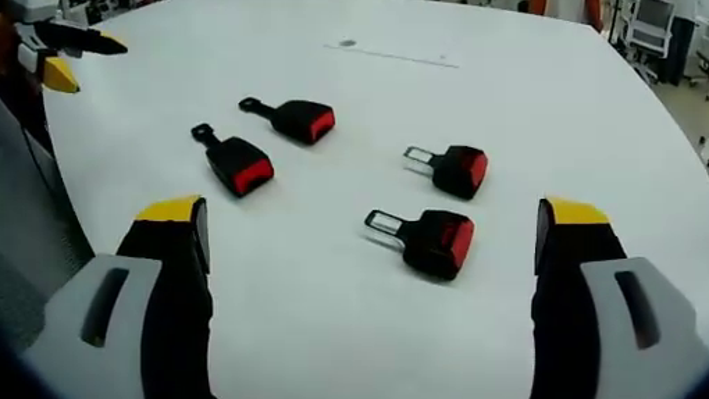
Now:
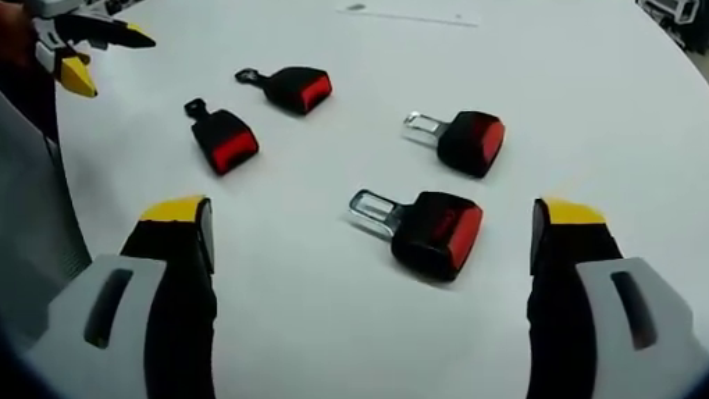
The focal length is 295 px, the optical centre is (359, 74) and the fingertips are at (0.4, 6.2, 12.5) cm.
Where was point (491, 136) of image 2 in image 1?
[477, 166]
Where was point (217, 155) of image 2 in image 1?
[236, 180]
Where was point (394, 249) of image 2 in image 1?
[405, 258]
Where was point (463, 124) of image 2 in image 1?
[454, 156]
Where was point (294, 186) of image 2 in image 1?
[310, 208]
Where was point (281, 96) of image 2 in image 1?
[289, 127]
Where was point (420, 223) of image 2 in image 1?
[427, 234]
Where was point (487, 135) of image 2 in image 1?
[474, 165]
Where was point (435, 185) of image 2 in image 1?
[435, 205]
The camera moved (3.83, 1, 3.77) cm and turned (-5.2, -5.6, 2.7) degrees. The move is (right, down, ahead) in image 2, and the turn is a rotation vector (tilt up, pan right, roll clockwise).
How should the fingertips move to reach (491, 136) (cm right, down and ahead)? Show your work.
Match in image 1: (477, 166)
Lens distortion: too large to triangulate
Depth by eye ≈ 21.0 cm
Right of the camera ≈ 10.3 cm
Down from the camera ≈ 4.9 cm
From the fingertips = (right, down, depth) − fingertips = (10.3, 4.9, 21.0) − (0.4, 6.2, 12.5) = (9.9, -1.3, 8.5) cm
Between the fingers? no
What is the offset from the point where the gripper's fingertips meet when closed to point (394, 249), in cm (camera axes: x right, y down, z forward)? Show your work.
Match in image 1: (405, 258)
Lens distortion: too large to triangulate
Depth by eye ≈ 15.5 cm
Right of the camera ≈ 2.1 cm
Down from the camera ≈ 10.6 cm
From the fingertips = (right, down, depth) − fingertips = (2.1, 10.6, 15.5) − (0.4, 6.2, 12.5) = (1.7, 4.4, 3.0) cm
Between the fingers? no
